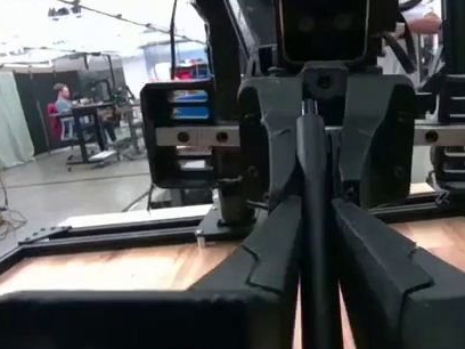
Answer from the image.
**Question:** How far are you from the slim black pen @ [317, 232]? Measure from the fingertips. In cm, please. Number only.
**Answer:** 1.2

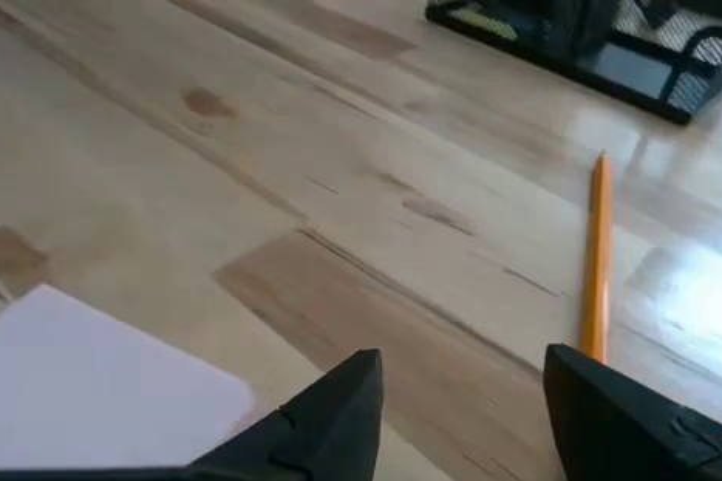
**Question:** How far are you from the pencil @ [595, 246]? Measure from the fingertips. In cm, please. Number only.
**Answer:** 10.1

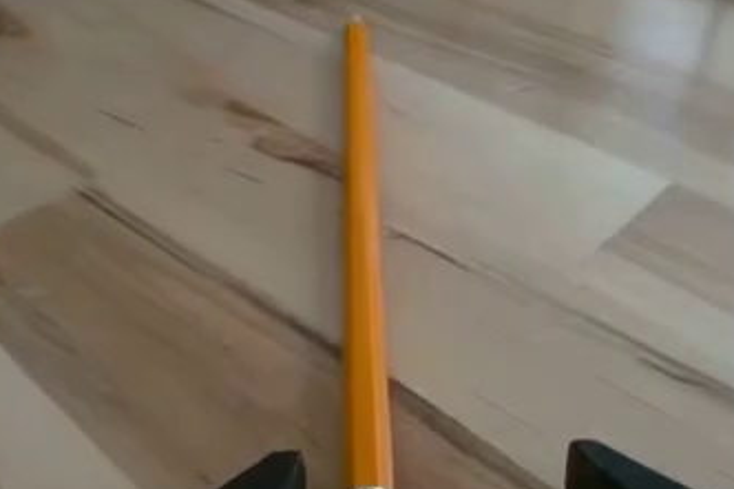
**Question:** How far are you from the pencil @ [363, 286]? Measure from the fingertips. In cm, please. Number only.
**Answer:** 3.7

